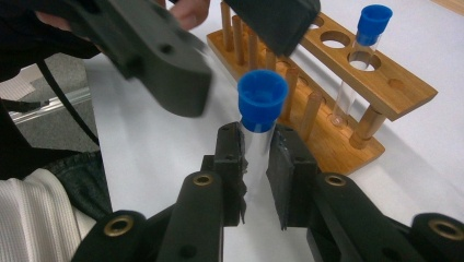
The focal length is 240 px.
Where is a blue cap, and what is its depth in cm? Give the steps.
Pixel: (263, 87)
Edges: (262, 70), (262, 131)
Size in pixels = 131 - 70 = 61 px
Physical size ≈ 1.8 cm
Depth = focal length * physical size / size in pixels = 240 * 1.8 / 61 = 7.1 cm
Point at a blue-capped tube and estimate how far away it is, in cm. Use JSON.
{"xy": [375, 13], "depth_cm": 14.1}
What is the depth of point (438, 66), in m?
0.282
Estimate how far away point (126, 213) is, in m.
0.059
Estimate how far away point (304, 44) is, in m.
0.192
